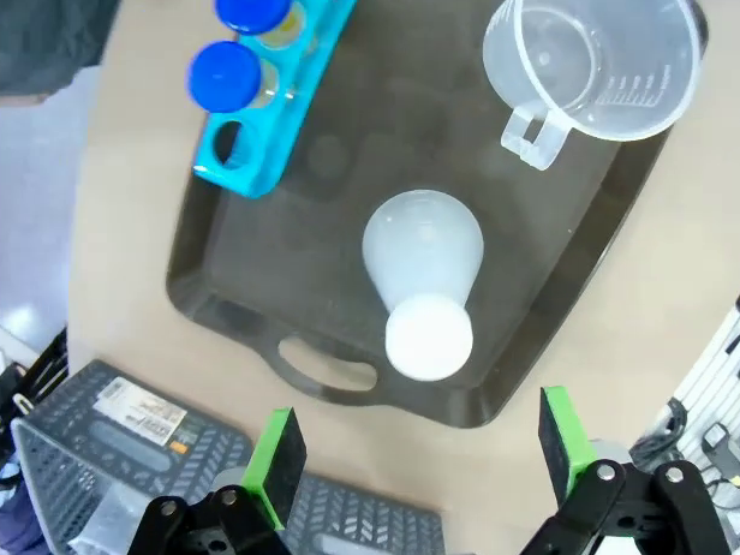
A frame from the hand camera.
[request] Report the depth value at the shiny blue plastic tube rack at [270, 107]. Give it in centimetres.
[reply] 23.0
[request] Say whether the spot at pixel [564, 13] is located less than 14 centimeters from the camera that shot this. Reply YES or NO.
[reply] NO.
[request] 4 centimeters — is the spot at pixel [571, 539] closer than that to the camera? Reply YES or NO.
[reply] NO.
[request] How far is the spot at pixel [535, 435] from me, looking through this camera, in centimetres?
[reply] 38.1
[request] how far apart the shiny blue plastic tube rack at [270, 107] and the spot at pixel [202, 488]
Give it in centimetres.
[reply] 30.5
